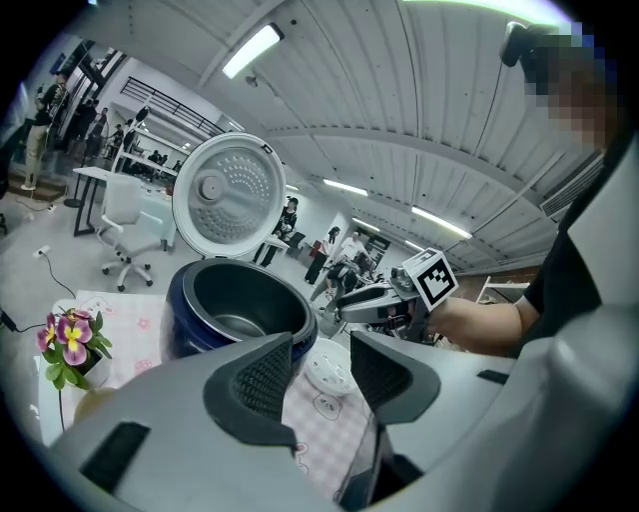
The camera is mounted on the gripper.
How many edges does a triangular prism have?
A triangular prism has nine edges.
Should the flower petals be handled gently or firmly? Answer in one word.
Gently
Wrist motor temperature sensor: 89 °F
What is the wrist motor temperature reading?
89 °F
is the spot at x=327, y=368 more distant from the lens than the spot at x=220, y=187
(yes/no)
Yes
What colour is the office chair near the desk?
The office chair is white.
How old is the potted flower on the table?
The photo can't show how old the potted flower is.
